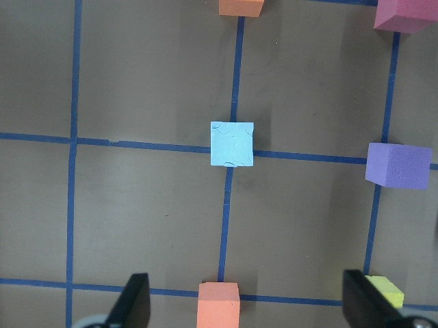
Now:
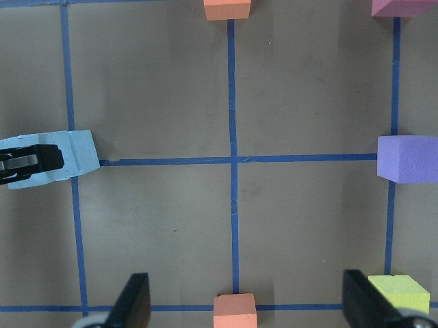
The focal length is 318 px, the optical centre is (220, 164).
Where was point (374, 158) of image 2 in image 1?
[364, 163]
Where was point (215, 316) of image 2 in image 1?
[199, 301]
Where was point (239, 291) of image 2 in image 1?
[224, 280]
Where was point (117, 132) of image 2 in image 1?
[119, 114]
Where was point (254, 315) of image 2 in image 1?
[237, 302]
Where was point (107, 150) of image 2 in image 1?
[107, 130]
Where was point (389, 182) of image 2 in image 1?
[376, 186]
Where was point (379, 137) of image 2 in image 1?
[370, 143]
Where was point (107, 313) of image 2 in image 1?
[91, 292]
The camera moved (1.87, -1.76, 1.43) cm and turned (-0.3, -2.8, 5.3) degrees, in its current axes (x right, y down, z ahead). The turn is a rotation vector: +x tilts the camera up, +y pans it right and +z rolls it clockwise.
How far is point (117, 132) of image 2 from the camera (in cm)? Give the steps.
Match in image 1: (119, 114)
Lens distortion: small
Corrected for the turn = (119, 114) rotated by (0.3, 2.8, -5.3) degrees = (132, 122)
Disparity in x = 132 − 117 = 15 px
Pixels from centre = 132 − 220 = -88 px
Depth = (focal length × move right − pixels from centre × move ahead) ÷ disparity = (318 × 1.87 − (-88) × 1.43) ÷ 15 = (594.66 − (-125.84)) ÷ 15 = 720.5 ÷ 15 = 48.0 cm
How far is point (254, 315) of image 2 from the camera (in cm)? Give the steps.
Match in image 1: (237, 302)
Lens distortion: small
Corrected for the turn = (237, 302) rotated by (0.3, 2.8, -5.3) degrees = (265, 298)
Disparity in y = 298 − 315 = -17 px
Pixels from centre = 298 − 164 = 134 px
Depth = (focal length × move down − pixels from centre × move ahead) ÷ disparity = (318 × (-1.76) − 134 × 1.43) ÷ (-17) = (-559.68 − 191.62) ÷ (-17) = -751.3 ÷ (-17) = 44.2 cm
